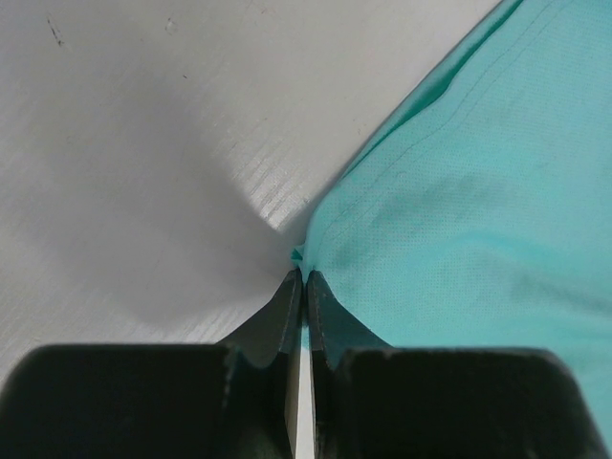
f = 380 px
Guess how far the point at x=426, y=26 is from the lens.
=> 0.128 meters
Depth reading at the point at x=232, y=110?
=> 0.119 meters
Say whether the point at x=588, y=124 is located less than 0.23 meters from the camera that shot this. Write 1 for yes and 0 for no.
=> 1
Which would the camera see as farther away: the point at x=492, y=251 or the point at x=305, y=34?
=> the point at x=492, y=251
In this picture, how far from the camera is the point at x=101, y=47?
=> 0.104 meters
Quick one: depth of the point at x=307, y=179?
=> 0.133 meters
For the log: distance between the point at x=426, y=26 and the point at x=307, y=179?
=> 0.070 meters
